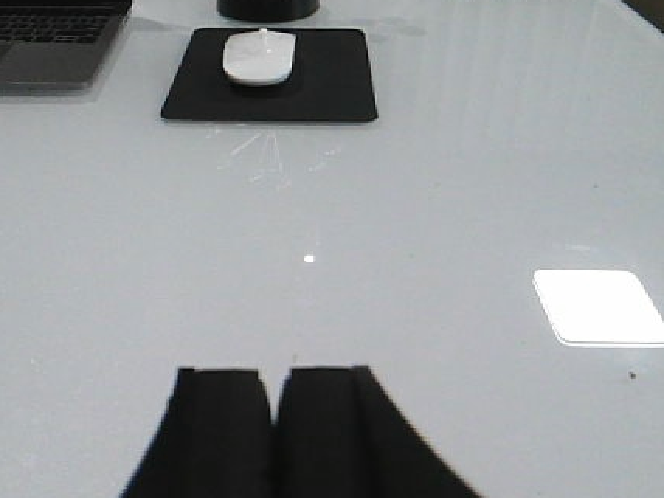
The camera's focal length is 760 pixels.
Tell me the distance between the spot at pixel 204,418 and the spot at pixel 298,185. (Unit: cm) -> 39.1 cm
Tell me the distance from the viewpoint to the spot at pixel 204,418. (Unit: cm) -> 10.0 cm
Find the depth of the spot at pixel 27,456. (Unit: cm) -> 30.0 cm
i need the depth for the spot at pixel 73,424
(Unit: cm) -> 31.6 cm
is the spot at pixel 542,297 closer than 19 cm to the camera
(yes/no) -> no
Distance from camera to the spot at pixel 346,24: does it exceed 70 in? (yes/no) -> no
